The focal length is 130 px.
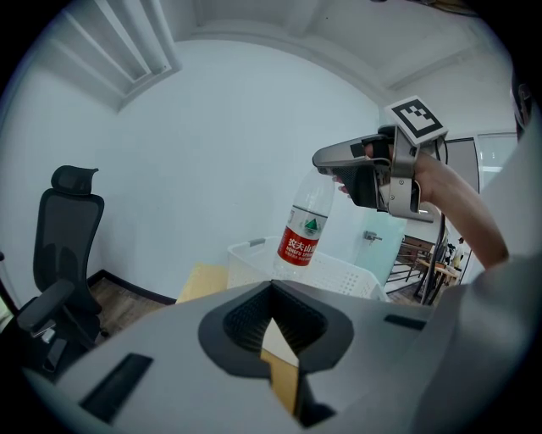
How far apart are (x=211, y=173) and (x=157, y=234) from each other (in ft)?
2.036

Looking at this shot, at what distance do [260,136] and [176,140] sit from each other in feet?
1.976

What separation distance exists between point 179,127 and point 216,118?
0.281 metres

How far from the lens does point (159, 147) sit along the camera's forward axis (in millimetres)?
686

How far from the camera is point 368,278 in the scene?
30.4 cm

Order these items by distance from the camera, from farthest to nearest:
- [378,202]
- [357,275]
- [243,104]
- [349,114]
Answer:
[349,114], [243,104], [357,275], [378,202]

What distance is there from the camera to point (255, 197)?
0.873 metres

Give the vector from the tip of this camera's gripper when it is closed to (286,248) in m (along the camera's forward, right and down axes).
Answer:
(0.089, 0.017, -0.004)

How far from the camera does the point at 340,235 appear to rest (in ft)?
3.441

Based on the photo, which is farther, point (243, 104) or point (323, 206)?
point (243, 104)

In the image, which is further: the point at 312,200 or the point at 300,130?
the point at 300,130

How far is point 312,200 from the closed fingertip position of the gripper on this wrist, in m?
0.120

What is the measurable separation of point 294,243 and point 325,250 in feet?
3.252

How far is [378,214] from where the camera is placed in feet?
3.601

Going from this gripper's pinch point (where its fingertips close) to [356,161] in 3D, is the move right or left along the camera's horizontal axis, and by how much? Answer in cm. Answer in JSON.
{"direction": "right", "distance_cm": 10.1}

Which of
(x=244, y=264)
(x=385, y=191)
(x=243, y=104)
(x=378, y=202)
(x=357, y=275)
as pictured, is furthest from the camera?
(x=243, y=104)

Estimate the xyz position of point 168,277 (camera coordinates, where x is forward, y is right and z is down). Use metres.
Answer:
(0.837, -0.845, 0.497)

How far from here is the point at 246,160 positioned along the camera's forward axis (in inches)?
32.51

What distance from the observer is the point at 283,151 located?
0.861 metres

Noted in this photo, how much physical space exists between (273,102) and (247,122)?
0.922 ft

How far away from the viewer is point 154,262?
798 millimetres

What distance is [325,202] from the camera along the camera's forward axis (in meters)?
0.182

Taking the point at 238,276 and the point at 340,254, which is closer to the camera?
the point at 238,276

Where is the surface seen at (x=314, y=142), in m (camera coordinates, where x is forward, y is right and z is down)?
(0.895, 0.345, -0.586)

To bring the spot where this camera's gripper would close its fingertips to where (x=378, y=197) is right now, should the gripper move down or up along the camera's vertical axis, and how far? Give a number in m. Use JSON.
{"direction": "up", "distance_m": 0.084}

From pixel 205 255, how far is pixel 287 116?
1215 millimetres

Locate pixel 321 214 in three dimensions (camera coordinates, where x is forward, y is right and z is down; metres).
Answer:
(0.181, 0.074, -0.005)
